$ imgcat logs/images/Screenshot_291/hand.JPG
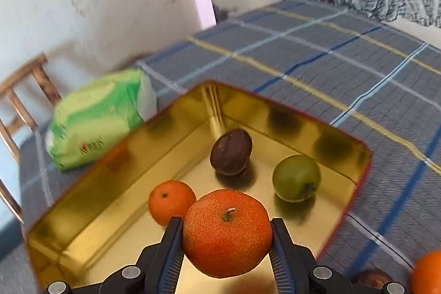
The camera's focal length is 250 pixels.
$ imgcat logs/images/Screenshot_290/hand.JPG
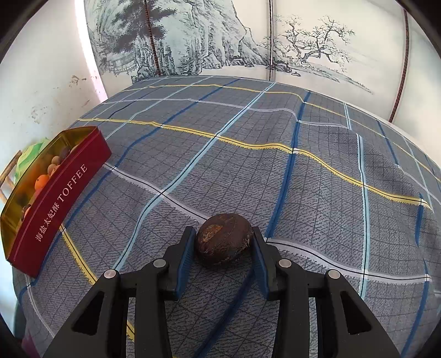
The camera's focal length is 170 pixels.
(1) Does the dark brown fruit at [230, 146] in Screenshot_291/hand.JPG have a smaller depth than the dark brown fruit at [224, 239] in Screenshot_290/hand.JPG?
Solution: no
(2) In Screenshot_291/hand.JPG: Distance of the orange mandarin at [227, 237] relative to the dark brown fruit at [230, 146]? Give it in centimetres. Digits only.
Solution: 11.8
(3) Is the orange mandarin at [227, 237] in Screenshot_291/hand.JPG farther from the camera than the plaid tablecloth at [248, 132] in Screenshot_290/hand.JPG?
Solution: no
